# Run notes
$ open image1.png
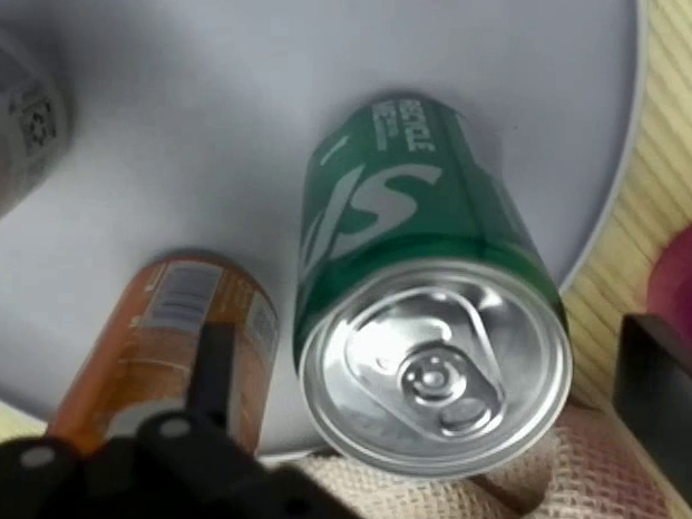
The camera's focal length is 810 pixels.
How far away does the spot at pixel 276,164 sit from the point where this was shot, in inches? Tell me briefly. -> It's roughly 10.0 inches from the lens.
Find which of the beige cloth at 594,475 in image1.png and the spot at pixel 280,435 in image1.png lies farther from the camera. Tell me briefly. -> The spot at pixel 280,435 in image1.png is the farther one.
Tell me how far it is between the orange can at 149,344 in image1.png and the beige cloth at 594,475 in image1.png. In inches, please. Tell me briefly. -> It comes to 5.4 inches.
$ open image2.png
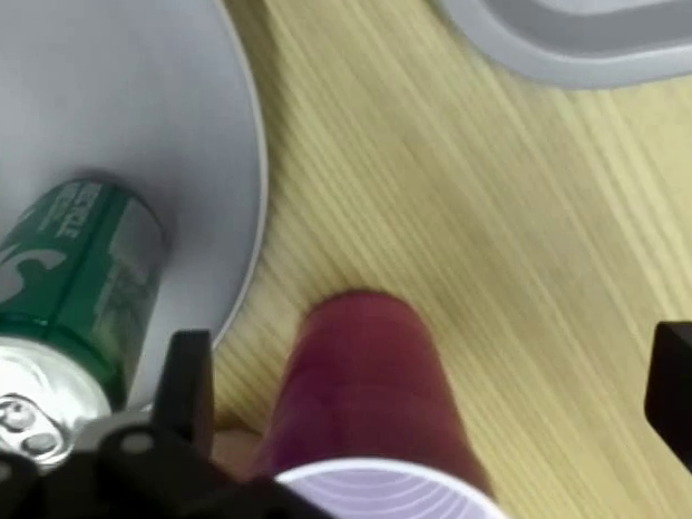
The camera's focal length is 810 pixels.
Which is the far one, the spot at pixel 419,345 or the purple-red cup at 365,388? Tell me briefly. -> It's the spot at pixel 419,345.
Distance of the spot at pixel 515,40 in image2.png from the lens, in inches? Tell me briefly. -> 10.2 inches from the camera.
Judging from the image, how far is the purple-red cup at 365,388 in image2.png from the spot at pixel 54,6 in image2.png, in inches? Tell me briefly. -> Roughly 6.4 inches in a straight line.
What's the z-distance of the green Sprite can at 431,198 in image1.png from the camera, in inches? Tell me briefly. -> Around 6.8 inches.
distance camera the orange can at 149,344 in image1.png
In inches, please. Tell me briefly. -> Around 8.7 inches.
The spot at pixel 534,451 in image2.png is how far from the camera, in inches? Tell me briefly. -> 14.1 inches or so.
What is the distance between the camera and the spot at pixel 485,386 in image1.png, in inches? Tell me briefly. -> Somewhere near 6.4 inches.
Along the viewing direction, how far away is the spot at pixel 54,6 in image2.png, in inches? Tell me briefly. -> The camera is 10.5 inches from the spot at pixel 54,6 in image2.png.
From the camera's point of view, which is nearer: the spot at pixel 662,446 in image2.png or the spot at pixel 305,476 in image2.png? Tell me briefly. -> It's the spot at pixel 305,476 in image2.png.
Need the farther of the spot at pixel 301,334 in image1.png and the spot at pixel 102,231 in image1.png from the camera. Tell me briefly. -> The spot at pixel 102,231 in image1.png, it's more distant.
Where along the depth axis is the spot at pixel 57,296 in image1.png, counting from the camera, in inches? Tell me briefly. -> Depth: 10.9 inches.
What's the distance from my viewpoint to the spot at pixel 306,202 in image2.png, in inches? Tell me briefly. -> 12.0 inches or so.
